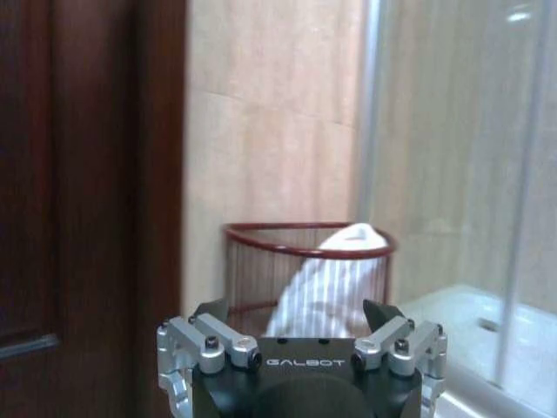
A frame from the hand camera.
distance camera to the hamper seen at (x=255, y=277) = 642mm
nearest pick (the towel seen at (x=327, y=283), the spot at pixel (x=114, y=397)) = The towel seen at (x=327, y=283)
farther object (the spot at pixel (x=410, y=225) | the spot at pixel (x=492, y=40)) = The spot at pixel (x=410, y=225)
